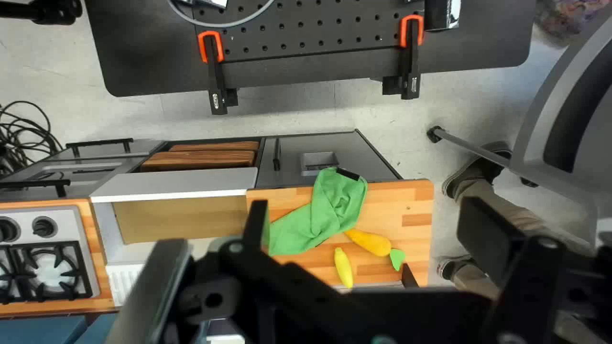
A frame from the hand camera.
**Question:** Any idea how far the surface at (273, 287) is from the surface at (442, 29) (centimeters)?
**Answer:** 60.8 centimeters

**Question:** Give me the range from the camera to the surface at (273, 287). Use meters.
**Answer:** 0.088 meters

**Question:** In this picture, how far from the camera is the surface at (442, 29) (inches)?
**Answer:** 22.9 inches

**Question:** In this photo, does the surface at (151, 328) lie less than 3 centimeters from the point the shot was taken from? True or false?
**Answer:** false

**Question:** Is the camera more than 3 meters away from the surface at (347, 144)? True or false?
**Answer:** false

